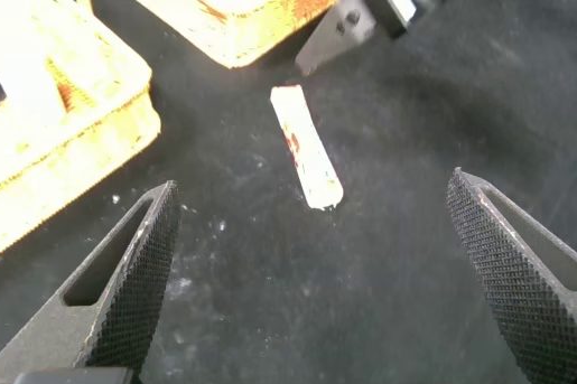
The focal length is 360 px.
For my lab report, what is the width of the candy seen at [306, 146] (millimeters)? About 29 mm, judging by the image.
